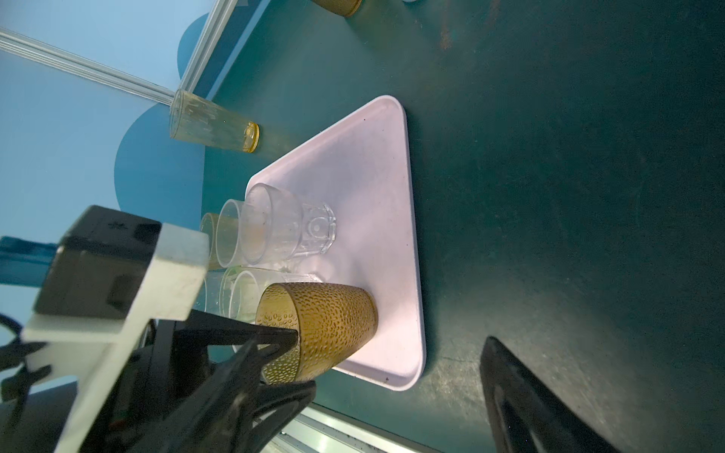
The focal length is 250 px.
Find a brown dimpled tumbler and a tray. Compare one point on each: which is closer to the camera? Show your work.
Brown dimpled tumbler: at (330, 312), depth ≈ 21.5 cm
Tray: at (348, 168), depth ≈ 32.0 cm
Compare the depths: 21.5 < 32.0
Closer: brown dimpled tumbler
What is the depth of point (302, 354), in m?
0.188
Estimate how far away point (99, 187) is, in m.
0.658
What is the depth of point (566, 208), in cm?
16.7
